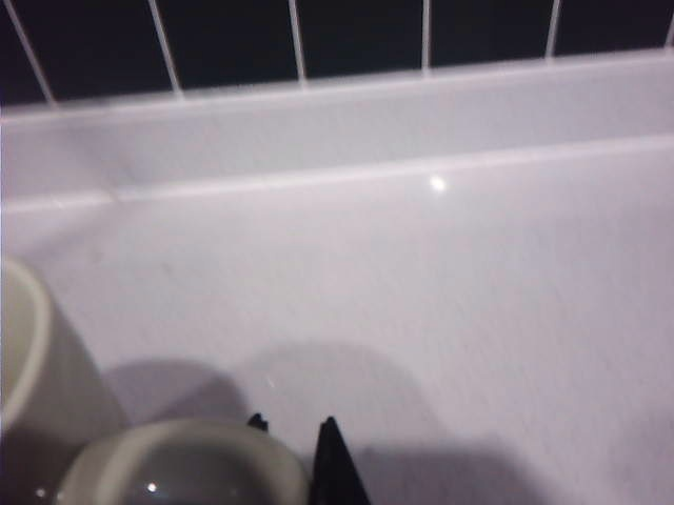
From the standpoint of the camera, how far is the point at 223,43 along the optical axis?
28.6 centimetres

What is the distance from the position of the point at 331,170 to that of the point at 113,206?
14.2cm

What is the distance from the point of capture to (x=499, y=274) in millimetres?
234

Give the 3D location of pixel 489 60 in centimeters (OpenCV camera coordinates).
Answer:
(9.3, -12.2, 30.7)

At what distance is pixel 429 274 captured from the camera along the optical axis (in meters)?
0.237

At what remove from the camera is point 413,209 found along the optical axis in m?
0.285

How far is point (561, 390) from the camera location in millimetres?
177

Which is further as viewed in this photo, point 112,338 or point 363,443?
point 112,338

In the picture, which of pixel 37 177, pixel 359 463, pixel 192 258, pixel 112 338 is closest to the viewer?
pixel 359 463

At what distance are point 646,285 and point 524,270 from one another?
0.052m

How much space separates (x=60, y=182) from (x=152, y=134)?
72mm

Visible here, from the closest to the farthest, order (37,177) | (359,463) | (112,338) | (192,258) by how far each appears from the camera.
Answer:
(359,463) → (112,338) → (192,258) → (37,177)

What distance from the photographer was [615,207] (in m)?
0.274

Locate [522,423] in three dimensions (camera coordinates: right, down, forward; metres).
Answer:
(0.063, 0.060, 0.168)

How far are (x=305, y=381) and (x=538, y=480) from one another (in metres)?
0.087

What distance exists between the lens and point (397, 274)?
9.39 inches

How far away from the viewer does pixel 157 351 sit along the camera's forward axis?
20.5cm

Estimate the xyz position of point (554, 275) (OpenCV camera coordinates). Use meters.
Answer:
(0.101, 0.012, 0.231)

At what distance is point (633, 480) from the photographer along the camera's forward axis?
0.149m

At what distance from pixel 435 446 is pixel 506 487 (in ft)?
0.080

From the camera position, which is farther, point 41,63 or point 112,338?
point 41,63

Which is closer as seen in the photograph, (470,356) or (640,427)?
(640,427)

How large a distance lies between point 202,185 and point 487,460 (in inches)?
9.49
